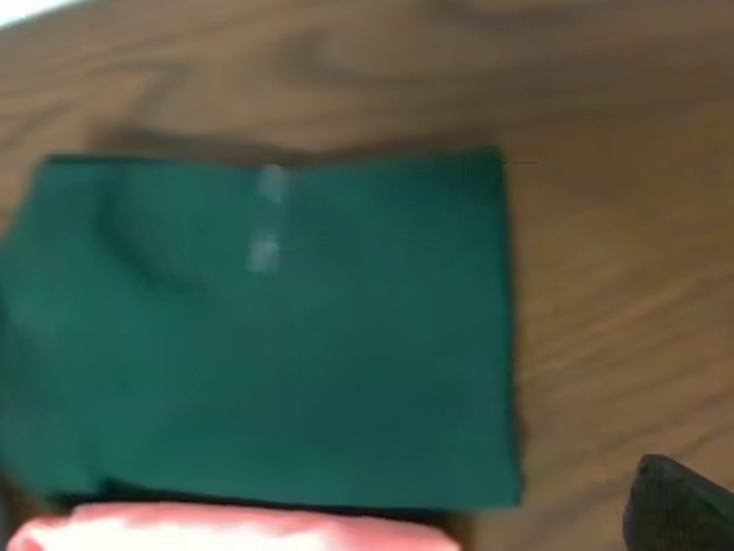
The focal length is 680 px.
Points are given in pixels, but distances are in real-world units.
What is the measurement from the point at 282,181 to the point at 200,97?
81 millimetres

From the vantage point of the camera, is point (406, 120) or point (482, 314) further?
point (406, 120)

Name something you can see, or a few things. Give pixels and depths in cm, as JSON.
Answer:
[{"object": "green shirt", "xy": [251, 322], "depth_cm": 30.0}]

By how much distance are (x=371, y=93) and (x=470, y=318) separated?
0.409 ft

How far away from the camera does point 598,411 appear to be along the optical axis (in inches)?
11.46

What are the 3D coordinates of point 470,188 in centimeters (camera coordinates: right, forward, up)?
(4.3, 29.6, 3.7)

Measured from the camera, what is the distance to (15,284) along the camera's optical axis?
1.003 feet

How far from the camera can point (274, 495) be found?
28.4 cm

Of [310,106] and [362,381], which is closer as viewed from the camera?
[362,381]

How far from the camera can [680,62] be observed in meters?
0.32

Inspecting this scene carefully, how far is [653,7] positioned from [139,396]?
0.29m

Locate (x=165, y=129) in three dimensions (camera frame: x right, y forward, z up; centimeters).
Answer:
(-10.8, 35.2, 7.8)

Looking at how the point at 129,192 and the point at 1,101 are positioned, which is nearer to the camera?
the point at 129,192

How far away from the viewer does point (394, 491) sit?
0.28 metres

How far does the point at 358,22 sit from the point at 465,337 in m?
0.17

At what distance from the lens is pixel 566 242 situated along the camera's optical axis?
12.10 inches

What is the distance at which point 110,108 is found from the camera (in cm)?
36.1

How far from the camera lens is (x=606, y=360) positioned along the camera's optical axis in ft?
0.97
